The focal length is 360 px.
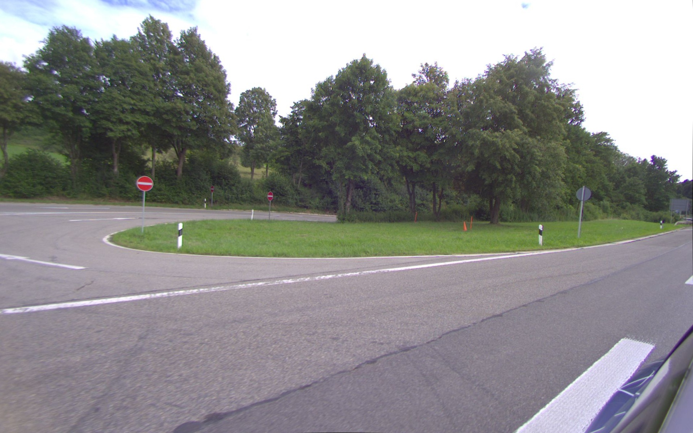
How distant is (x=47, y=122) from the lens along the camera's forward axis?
98.9 feet

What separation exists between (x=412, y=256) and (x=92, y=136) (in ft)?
121

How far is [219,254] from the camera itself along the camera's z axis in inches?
499

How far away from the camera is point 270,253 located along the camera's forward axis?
12.4 meters

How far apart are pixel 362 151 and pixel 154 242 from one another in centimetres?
1764

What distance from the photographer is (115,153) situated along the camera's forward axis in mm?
35629

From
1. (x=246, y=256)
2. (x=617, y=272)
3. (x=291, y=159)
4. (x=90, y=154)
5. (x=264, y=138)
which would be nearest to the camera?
(x=617, y=272)

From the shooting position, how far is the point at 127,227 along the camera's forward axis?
2109cm

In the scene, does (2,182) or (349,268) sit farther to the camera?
(2,182)

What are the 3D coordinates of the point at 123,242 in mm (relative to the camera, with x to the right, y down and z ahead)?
(-9227, 1228, 15159)

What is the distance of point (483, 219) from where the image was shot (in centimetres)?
4061

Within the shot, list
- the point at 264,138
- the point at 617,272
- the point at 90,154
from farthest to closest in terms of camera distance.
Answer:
the point at 264,138
the point at 90,154
the point at 617,272

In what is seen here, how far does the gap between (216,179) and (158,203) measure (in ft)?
25.4

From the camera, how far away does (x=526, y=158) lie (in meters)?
28.1

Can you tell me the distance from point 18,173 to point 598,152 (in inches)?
2608

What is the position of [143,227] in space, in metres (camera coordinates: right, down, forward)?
(-11.19, 0.83, 20.20)

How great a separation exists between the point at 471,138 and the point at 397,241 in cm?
1688

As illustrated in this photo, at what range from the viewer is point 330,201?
51685 mm

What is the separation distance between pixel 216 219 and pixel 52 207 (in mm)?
12217

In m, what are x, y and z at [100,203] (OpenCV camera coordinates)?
(-22.07, -0.81, 32.76)

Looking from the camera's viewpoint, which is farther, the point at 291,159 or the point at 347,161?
the point at 291,159

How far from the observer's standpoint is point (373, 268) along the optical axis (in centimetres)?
939

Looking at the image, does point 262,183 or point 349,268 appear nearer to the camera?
point 349,268
